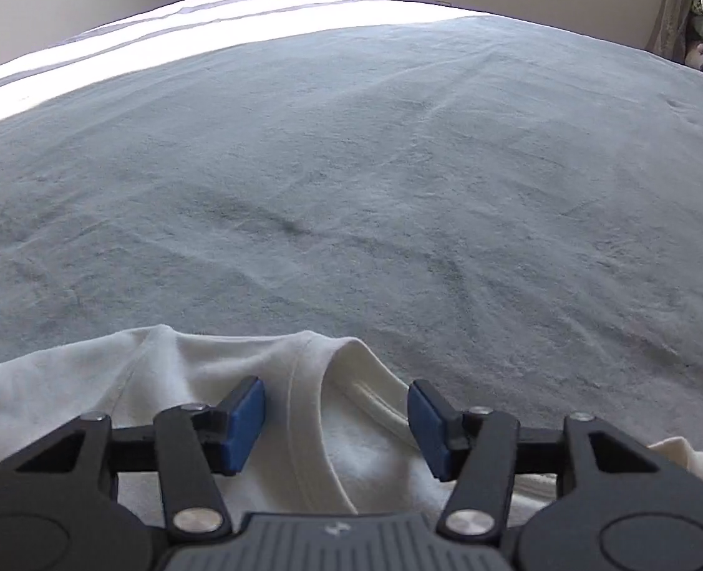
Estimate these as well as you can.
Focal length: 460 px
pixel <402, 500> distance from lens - 140 mm
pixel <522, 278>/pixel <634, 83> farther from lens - pixel <634, 83>
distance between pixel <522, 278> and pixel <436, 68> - 411 mm
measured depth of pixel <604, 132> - 408 mm
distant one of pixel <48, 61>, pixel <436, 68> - pixel <48, 61>
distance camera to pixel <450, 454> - 96 mm
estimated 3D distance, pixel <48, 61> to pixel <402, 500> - 1019 mm
